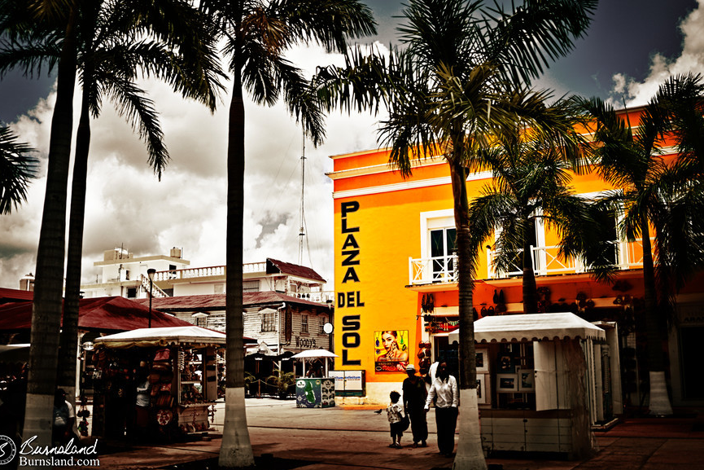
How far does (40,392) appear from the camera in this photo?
24.7 ft

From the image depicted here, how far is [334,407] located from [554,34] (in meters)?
18.5

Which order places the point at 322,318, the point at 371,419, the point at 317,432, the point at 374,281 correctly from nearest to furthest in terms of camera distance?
1. the point at 317,432
2. the point at 371,419
3. the point at 374,281
4. the point at 322,318

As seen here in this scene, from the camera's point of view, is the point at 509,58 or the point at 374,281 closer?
the point at 509,58

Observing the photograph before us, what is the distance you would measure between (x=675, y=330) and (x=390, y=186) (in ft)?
35.0

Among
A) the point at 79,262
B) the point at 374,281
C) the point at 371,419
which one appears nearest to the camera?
the point at 79,262

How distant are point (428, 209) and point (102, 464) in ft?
51.6

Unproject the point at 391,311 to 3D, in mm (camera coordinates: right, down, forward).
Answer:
(1420, 2781, 24351)

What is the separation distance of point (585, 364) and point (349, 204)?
14893mm

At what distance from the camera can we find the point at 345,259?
2569 cm

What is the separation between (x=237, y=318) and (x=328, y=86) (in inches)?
154

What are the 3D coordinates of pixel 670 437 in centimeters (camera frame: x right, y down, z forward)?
(628, 398, 1325)

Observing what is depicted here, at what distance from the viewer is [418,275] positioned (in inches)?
944

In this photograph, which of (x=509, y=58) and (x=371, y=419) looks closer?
(x=509, y=58)

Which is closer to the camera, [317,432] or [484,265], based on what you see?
[317,432]

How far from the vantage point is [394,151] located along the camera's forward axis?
1081cm

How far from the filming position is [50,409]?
25.1 ft

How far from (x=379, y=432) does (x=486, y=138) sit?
29.6ft

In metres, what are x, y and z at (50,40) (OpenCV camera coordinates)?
(-5.79, -3.73, 12.79)

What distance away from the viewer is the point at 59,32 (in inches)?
495

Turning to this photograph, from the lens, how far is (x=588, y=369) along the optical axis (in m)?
13.2

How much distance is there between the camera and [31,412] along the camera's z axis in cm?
750

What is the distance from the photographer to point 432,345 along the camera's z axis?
899 inches
